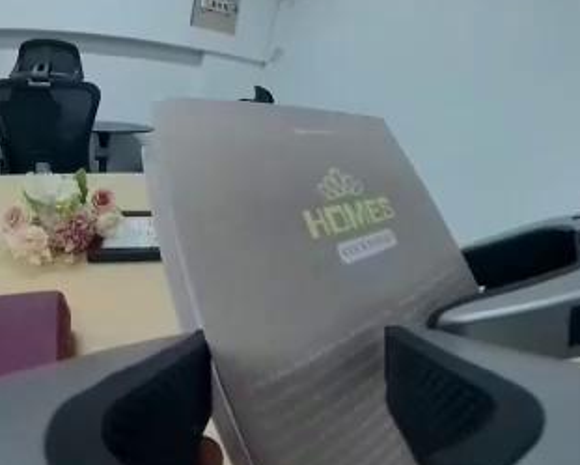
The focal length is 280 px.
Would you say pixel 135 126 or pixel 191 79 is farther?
pixel 191 79

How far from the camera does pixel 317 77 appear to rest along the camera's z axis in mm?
2076

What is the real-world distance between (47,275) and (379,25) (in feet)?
6.797

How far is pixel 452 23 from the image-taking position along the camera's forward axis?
113.5 cm

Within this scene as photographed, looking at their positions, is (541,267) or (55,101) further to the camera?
(55,101)

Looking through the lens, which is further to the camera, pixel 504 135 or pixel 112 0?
pixel 112 0

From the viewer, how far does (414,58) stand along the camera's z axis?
1371mm

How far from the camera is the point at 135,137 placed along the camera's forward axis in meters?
2.315

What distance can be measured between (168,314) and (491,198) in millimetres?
1454

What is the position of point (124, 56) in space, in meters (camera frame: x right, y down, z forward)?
(-1.477, -1.496, 1.967)

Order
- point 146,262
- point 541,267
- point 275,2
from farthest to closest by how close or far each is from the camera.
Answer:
1. point 275,2
2. point 146,262
3. point 541,267

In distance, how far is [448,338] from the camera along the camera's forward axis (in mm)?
75

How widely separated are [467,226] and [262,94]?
1617 millimetres

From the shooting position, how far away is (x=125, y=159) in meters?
2.357

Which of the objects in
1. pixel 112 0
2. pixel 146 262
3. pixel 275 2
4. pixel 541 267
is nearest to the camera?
pixel 541 267

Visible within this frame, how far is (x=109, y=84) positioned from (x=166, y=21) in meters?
0.762

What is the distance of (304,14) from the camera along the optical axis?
2.067 m

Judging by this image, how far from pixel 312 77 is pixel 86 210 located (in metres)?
2.239

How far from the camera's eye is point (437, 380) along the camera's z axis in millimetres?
67

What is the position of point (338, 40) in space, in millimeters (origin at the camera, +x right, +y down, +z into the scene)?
(371, -1456, 1820)

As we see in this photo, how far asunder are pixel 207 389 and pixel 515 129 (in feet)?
4.954

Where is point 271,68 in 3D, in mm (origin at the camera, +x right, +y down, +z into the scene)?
(-197, -1666, 2559)

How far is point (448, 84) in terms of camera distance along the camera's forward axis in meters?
1.252
